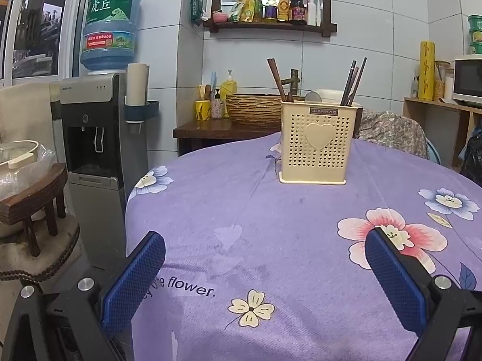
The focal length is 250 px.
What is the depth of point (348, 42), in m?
1.317
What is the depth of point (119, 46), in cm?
80.3
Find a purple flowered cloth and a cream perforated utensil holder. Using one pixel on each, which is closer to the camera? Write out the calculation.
Purple flowered cloth: at (266, 307), depth ≈ 19.0 cm
Cream perforated utensil holder: at (317, 131), depth ≈ 44.3 cm
Comparison: 19.0 < 44.3
Closer to the camera: purple flowered cloth
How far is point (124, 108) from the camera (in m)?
0.848
